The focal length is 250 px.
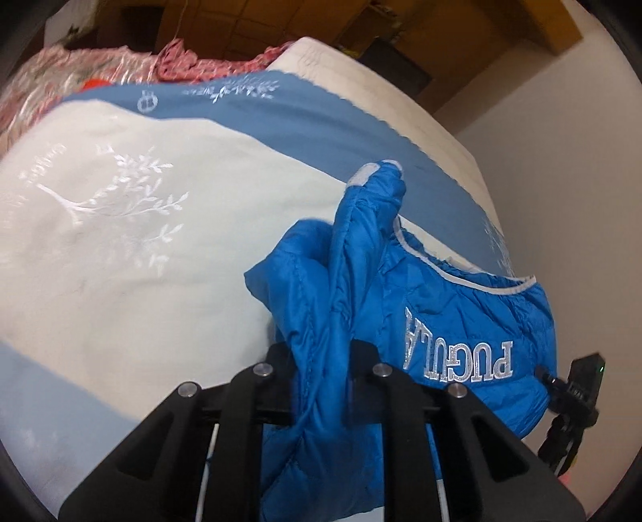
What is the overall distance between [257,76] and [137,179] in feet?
1.113

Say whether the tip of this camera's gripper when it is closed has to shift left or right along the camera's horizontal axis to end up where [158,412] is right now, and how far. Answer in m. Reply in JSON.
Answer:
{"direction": "left", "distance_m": 0.049}

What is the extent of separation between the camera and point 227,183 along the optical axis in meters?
0.256

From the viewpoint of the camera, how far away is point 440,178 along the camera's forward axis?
58.4 cm

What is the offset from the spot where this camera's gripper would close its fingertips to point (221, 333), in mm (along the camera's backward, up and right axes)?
(-74, -27, -91)

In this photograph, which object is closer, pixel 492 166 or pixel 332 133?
pixel 332 133

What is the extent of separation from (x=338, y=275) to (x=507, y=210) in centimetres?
161.7

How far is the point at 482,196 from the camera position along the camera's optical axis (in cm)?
80.0

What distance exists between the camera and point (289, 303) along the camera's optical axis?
0.098 metres

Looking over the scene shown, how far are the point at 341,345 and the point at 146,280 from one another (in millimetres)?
191

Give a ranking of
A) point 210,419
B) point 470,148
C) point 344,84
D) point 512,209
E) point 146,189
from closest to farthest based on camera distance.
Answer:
1. point 210,419
2. point 146,189
3. point 344,84
4. point 512,209
5. point 470,148

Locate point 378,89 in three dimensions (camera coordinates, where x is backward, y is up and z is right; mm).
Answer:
(-656, 593, 192)

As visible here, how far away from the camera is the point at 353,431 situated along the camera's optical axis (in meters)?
0.087

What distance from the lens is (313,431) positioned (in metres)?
0.083

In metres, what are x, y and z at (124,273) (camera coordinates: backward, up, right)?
(-0.173, -0.007, -0.182)

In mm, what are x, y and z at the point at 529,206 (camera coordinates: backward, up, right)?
(-1026, 350, 1222)

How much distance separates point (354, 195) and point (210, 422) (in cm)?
14.2

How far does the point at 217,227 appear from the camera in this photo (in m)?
0.234

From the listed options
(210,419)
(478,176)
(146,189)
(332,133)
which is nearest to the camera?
(210,419)

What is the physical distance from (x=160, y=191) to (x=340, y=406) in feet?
0.847

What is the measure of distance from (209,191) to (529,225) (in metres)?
1.493

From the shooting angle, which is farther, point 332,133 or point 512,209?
point 512,209

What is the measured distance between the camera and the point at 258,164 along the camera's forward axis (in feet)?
0.938

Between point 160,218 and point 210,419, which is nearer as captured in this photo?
point 210,419

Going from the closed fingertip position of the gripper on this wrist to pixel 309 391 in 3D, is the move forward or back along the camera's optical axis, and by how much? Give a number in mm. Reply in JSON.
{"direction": "back", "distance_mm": 45}

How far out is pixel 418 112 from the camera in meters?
0.778

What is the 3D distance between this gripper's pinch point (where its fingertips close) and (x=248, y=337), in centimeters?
11.4
